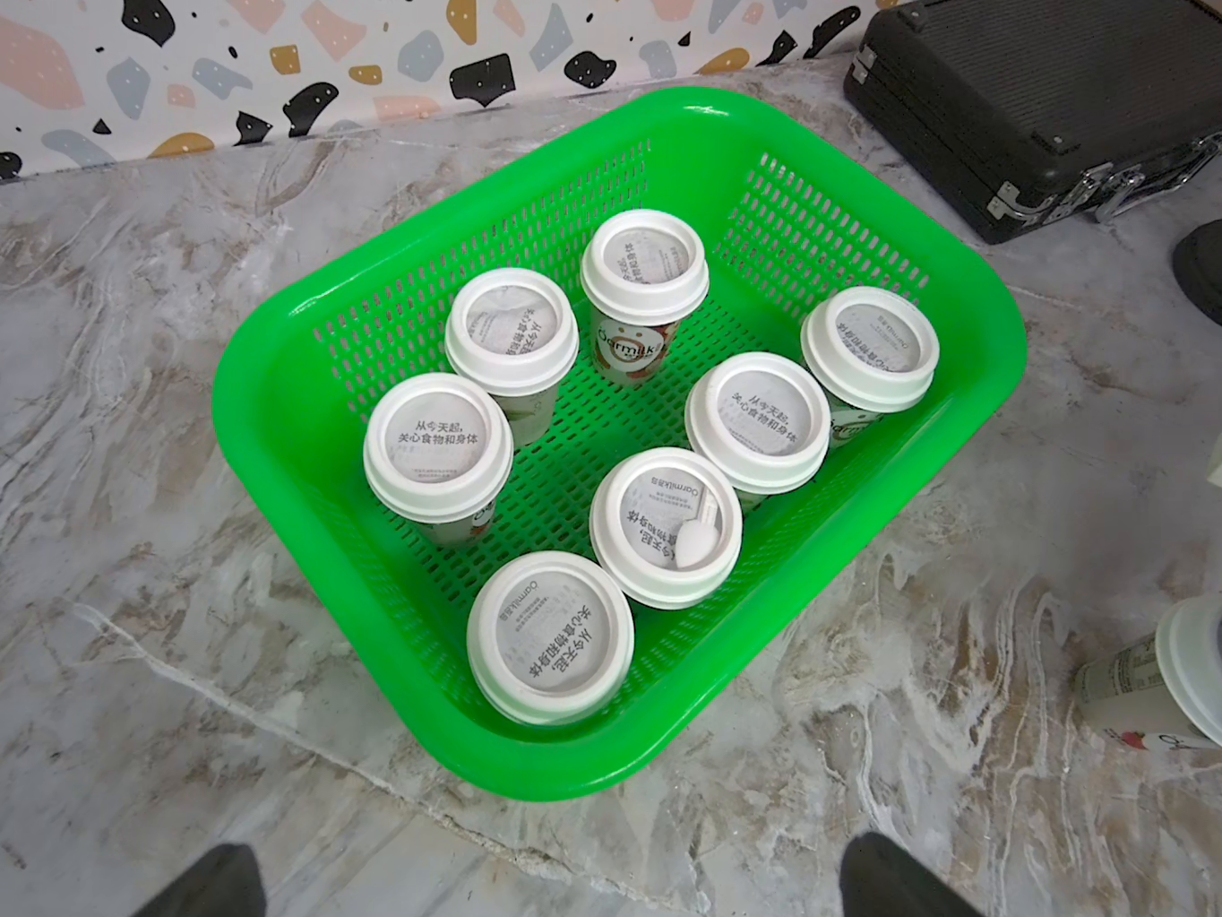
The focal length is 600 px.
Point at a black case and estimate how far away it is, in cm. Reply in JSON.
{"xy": [1057, 88], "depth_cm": 46.1}
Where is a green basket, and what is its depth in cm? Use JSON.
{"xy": [801, 226], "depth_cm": 38.5}
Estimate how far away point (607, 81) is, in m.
0.565
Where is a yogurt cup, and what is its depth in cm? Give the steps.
Location: (436, 450)
Edge pixels: (412, 522), (463, 379)
Span in pixels = sqrt((463 - 412)**2 + (522 - 379)**2) = 152 px
True span ~ 7.1 cm
Depth = focal length * true span / span in pixels = 600 * 7.1 / 152 = 28.0 cm
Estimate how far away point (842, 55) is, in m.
0.615
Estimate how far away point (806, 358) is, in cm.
33.0
